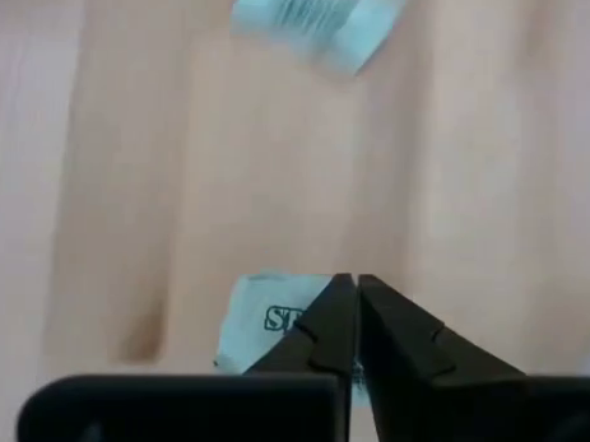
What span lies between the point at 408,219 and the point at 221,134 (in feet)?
0.27

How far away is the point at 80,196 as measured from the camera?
0.17m

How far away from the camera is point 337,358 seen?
0.204 feet

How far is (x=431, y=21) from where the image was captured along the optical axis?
0.529 feet

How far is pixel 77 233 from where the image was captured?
16.4 centimetres

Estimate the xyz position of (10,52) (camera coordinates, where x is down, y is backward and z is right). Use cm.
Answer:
(-6.8, -16.9, -11.5)

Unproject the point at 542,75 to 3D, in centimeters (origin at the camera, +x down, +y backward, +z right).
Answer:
(-5.8, -15.8, 9.9)

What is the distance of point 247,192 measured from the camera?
0.16 meters

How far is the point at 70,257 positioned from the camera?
0.16m

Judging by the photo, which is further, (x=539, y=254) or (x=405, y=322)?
(x=539, y=254)

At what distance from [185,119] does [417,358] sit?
134 mm

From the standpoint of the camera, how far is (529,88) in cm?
15.8

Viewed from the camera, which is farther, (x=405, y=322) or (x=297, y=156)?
(x=297, y=156)

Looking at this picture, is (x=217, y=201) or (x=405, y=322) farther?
(x=217, y=201)

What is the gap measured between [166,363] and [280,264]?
2.30 inches

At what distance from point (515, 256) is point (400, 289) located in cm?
4.7

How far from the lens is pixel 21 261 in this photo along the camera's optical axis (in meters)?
0.17
